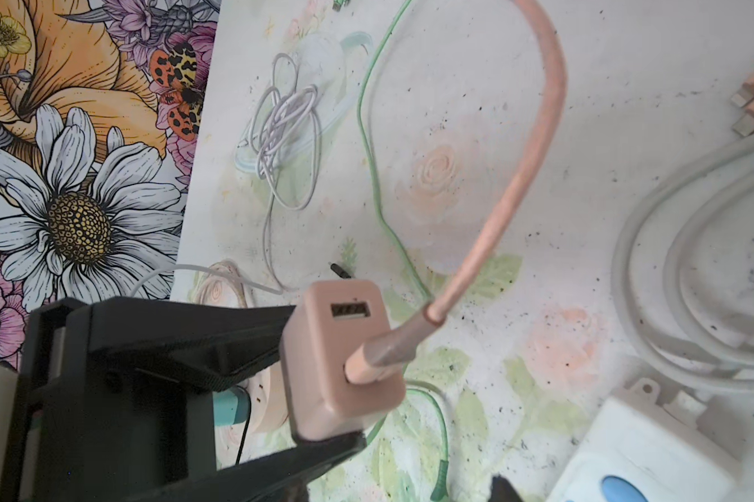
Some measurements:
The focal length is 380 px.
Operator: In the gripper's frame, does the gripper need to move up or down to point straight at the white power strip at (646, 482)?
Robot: Down.
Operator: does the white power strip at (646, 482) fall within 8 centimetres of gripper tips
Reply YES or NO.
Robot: NO.
